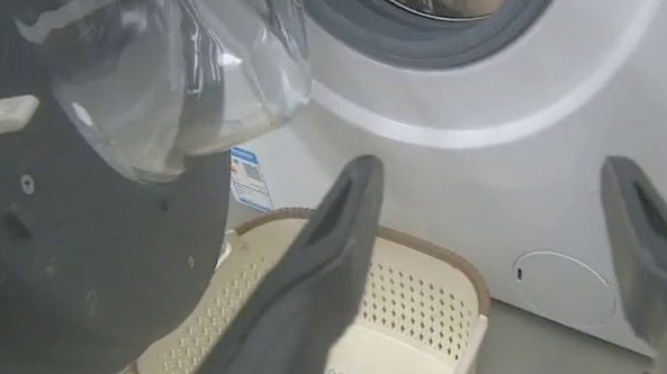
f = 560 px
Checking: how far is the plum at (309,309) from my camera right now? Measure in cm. I can't find the plum in this picture.
